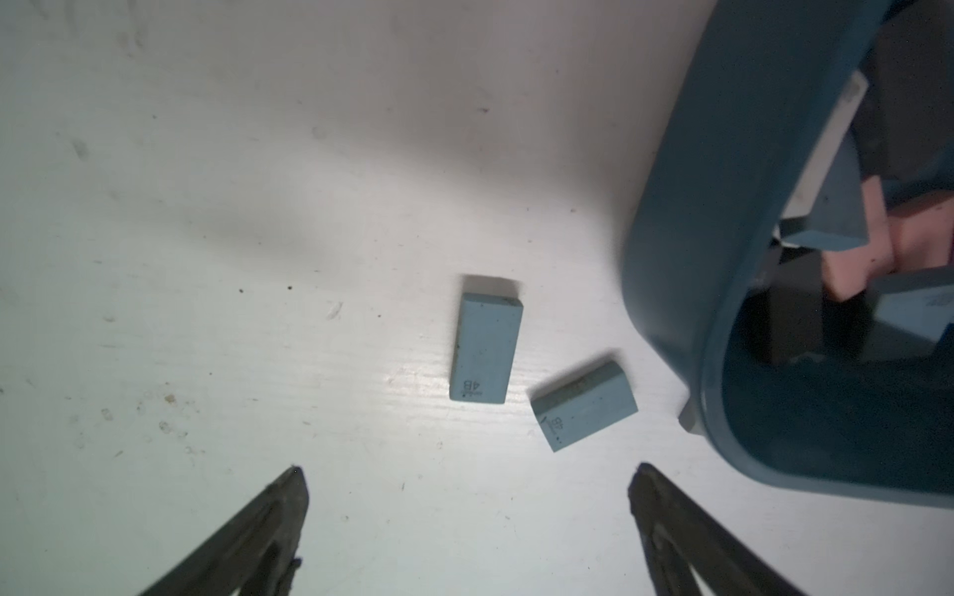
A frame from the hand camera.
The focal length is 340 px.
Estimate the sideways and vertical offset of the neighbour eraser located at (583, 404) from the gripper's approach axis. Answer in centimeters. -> 5.0 cm right, 2.2 cm down
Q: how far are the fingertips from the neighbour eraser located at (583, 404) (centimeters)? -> approximately 7.6 cm
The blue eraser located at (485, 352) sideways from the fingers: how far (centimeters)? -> 0.6 cm right
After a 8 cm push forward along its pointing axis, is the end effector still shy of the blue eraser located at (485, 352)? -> no
